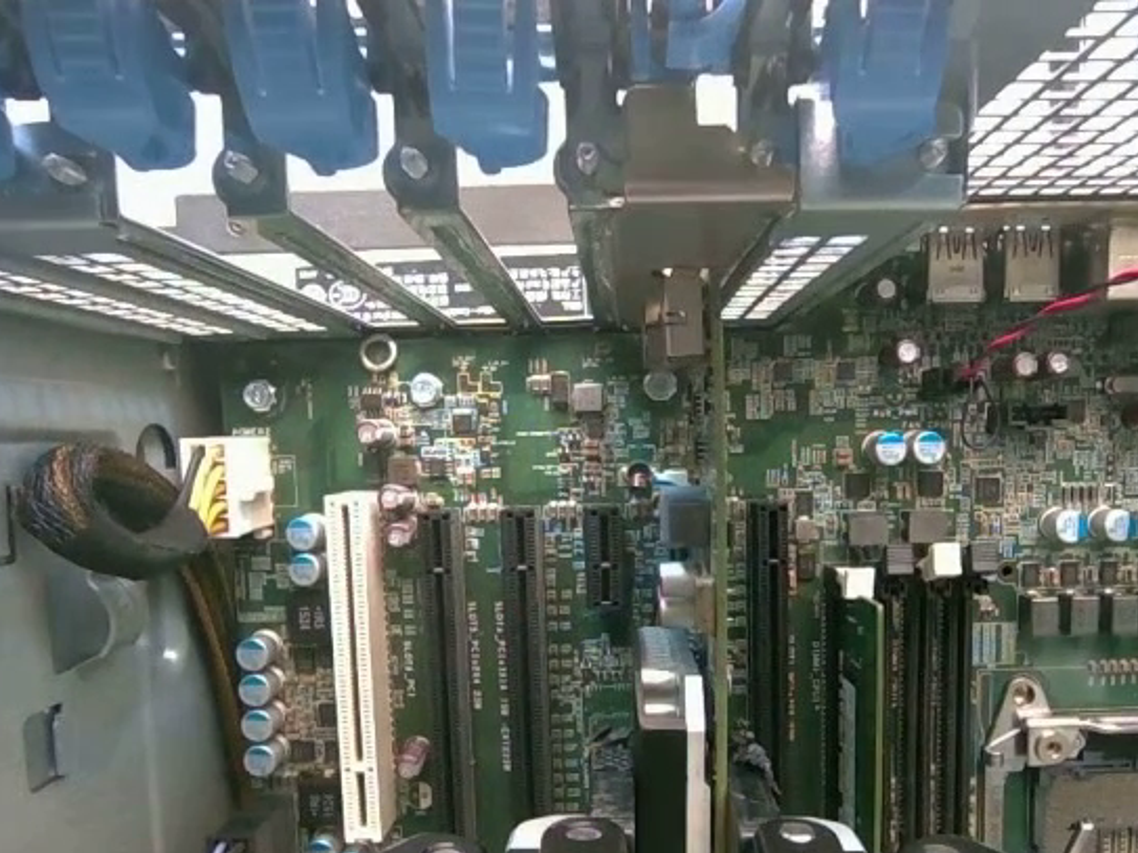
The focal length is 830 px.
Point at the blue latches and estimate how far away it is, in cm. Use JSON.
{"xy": [468, 74], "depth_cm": 8.3}
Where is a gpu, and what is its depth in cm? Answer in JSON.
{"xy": [673, 724], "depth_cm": 12.8}
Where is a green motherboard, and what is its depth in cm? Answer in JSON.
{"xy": [531, 432], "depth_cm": 20.8}
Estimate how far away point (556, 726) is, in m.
0.21
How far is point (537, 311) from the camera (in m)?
0.20
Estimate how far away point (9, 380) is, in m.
0.14
